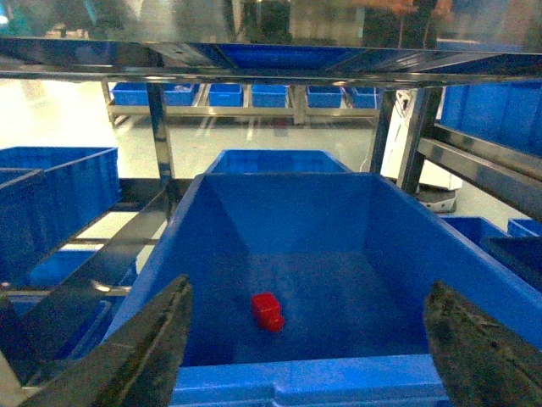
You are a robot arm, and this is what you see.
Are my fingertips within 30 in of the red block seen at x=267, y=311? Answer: yes
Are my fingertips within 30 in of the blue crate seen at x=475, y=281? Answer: yes
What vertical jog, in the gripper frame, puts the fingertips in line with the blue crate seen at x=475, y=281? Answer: 6.7 in down
